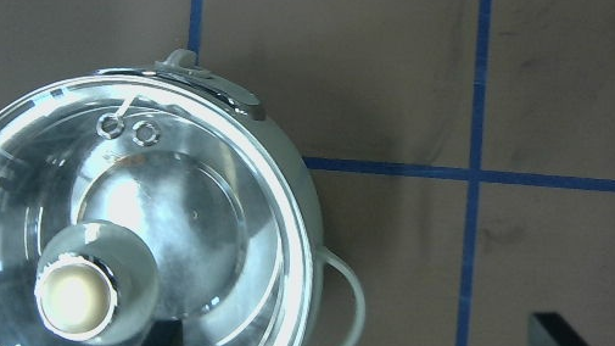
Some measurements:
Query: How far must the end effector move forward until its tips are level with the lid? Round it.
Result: 23 centimeters.
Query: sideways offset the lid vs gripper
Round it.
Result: 15 centimeters to the left.
